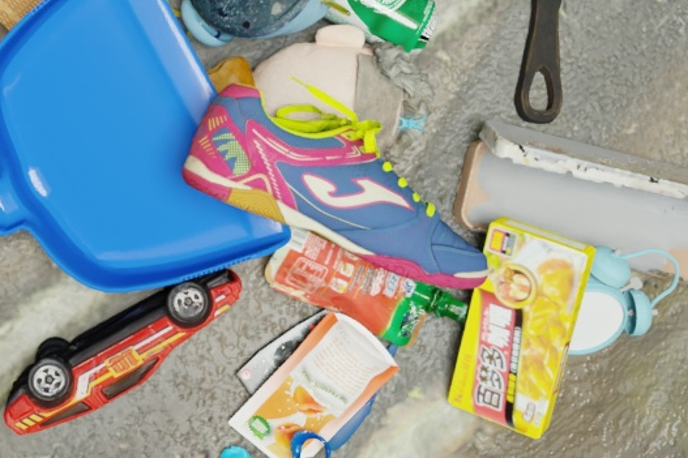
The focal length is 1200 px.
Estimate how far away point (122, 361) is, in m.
0.84
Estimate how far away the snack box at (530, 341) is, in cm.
88.8
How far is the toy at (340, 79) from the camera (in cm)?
89.7
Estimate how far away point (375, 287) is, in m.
0.88
